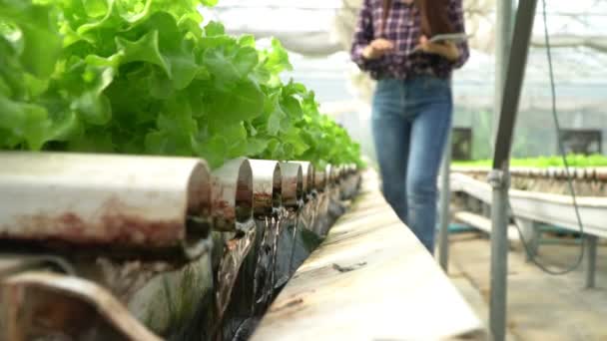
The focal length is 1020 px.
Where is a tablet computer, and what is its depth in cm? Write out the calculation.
Location: (449, 38)
Edges: (428, 40), (471, 35)
Span in pixels = √((471 − 428)² + (40 − 35)²) = 43 px
Real span ≈ 20.3 cm
Distance = focal length × real span ÷ span in pixels = 1020 × 20.3 ÷ 43 = 481.5 cm
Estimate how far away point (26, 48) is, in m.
2.84
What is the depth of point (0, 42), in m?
2.83
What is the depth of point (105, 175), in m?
2.81
